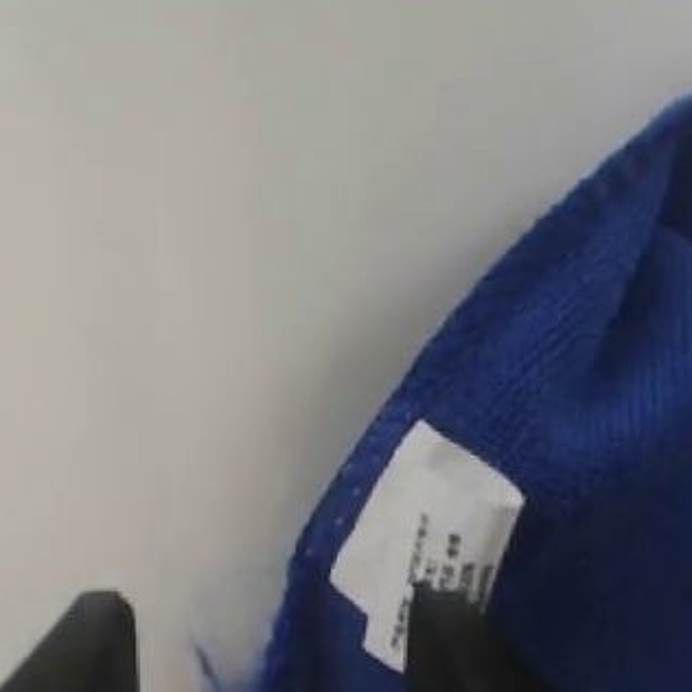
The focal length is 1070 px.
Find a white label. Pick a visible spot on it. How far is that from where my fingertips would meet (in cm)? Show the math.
Where the fingertips would meet: pixel (271, 668), depth ≈ 12.0 cm
White label: pixel (441, 539), depth ≈ 14.7 cm
Forward = object depth − fingertip depth = 14.7 − 12.0 = 2.7 cm
Right of the fingertips ≈ 2.4 cm
Down from the fingertips ≈ -1.0 cm
Distance = √(forward² + right² + down²) = √(2.7² + 2.4² + (-1.0)²) = 3.7 cm
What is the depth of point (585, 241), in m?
0.16
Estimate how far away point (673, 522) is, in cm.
16.0
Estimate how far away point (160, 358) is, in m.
0.16
